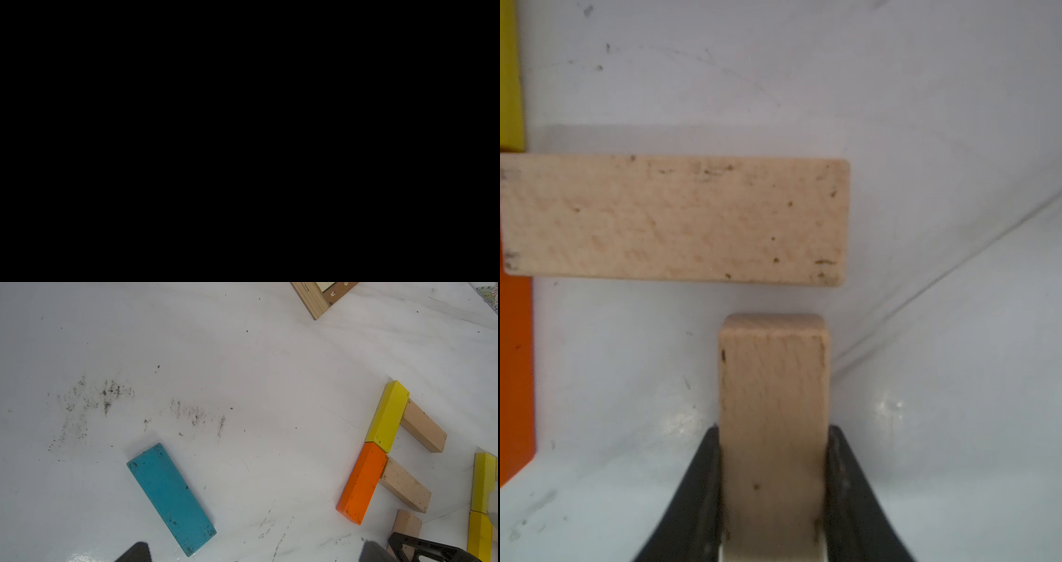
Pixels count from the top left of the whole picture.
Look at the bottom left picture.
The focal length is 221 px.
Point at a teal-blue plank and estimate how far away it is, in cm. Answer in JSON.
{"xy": [171, 500], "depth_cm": 18.4}
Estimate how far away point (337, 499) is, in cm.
26.0
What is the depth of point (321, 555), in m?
0.245
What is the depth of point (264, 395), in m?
0.238
